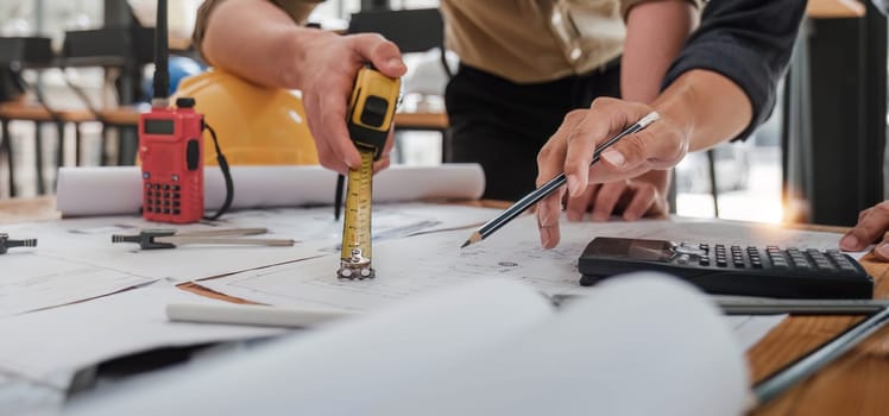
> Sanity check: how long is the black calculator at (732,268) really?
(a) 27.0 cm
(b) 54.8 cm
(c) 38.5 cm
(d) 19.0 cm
(d)
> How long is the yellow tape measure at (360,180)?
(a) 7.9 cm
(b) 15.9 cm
(b)
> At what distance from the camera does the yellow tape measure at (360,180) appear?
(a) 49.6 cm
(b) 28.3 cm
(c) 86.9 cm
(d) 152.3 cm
(c)
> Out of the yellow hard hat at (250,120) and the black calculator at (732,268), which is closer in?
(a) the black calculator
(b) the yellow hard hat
(a)
